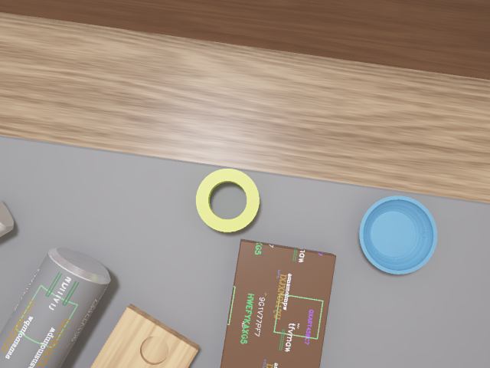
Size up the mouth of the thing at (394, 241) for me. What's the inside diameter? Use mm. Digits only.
58
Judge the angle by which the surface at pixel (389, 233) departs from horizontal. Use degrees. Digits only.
0
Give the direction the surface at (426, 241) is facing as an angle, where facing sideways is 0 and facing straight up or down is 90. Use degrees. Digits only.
37
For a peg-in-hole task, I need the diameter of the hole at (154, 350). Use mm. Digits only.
23
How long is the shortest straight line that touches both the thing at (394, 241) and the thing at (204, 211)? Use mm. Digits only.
86
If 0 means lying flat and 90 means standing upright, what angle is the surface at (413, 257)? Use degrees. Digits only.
49
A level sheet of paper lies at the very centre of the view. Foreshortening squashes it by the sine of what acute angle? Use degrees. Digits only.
87
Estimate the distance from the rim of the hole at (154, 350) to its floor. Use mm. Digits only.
5
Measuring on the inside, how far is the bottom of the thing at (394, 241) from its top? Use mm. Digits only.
13
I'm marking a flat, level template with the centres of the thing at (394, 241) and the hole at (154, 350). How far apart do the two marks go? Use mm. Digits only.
221
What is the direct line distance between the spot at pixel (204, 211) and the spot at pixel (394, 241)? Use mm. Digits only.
163
